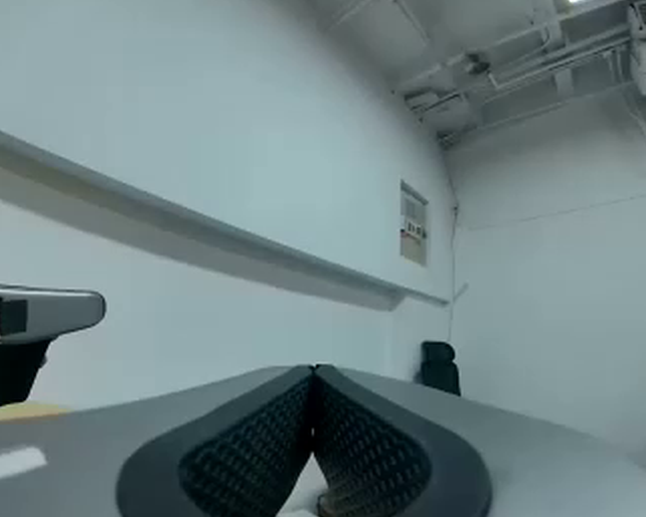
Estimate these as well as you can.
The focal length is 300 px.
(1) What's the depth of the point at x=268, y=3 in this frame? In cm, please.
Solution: 126.0 cm
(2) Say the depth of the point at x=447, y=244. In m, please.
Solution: 2.446 m
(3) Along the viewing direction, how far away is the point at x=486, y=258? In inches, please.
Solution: 91.4 in
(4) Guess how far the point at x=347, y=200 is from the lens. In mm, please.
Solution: 1554 mm
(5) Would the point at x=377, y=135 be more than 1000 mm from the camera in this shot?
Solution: Yes
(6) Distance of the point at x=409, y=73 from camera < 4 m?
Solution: Yes
